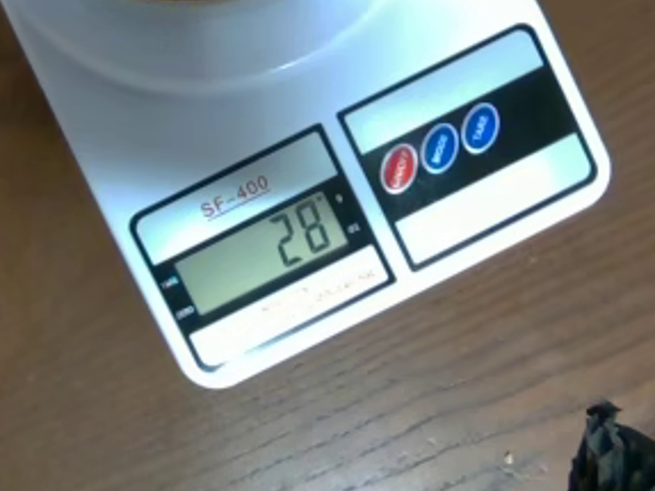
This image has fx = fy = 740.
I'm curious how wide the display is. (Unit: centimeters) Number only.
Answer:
1.9
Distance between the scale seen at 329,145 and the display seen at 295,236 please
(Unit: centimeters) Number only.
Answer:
3.0
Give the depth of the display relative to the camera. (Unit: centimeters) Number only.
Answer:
23.2
